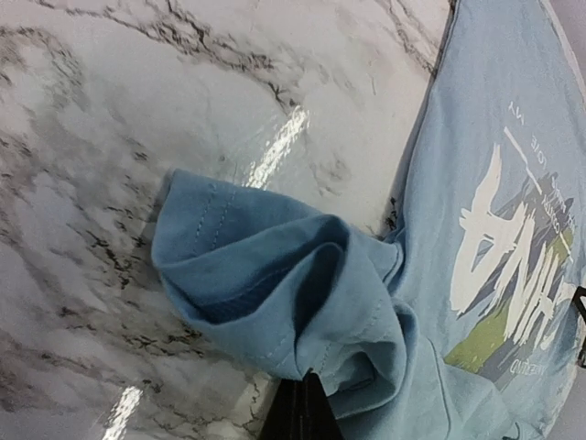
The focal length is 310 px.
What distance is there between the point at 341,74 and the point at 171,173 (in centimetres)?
8.4

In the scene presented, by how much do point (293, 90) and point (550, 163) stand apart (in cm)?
28.6

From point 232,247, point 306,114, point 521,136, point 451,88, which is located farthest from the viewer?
point 521,136

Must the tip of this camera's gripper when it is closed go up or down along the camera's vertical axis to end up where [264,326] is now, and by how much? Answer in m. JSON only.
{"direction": "up", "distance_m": 0.021}

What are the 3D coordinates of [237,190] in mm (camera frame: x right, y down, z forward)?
(-21, -12, 105)

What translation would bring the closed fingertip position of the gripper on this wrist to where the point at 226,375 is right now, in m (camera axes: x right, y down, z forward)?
(-0.030, 0.007, 0.020)

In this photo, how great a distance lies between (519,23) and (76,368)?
41.7 cm

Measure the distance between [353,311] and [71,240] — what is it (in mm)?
101

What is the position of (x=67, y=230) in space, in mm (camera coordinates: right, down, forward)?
(-78, 1, 84)

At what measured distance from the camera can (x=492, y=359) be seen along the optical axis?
20.6 centimetres

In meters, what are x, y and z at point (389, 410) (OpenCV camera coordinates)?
(0.042, 0.085, 0.122)

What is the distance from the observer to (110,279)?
0.302ft

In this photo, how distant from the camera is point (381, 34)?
0.13 metres

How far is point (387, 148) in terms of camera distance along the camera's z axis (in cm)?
13.9

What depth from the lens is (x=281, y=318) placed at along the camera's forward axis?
97mm

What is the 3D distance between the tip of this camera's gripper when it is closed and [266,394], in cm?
3.8

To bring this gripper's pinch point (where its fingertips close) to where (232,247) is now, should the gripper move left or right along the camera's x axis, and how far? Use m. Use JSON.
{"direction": "left", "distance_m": 0.021}

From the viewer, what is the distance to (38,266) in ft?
0.26

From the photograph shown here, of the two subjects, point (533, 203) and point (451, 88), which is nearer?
point (451, 88)

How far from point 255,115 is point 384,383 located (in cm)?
12.3

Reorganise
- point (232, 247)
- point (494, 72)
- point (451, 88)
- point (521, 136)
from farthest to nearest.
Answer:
point (521, 136), point (494, 72), point (451, 88), point (232, 247)

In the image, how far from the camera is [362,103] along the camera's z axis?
0.429 ft

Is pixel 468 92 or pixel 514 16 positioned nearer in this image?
pixel 468 92

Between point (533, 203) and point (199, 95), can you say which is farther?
point (533, 203)

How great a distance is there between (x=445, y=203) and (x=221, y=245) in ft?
0.40

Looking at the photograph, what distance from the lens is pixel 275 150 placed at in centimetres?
11.5

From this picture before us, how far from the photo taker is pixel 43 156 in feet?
0.26
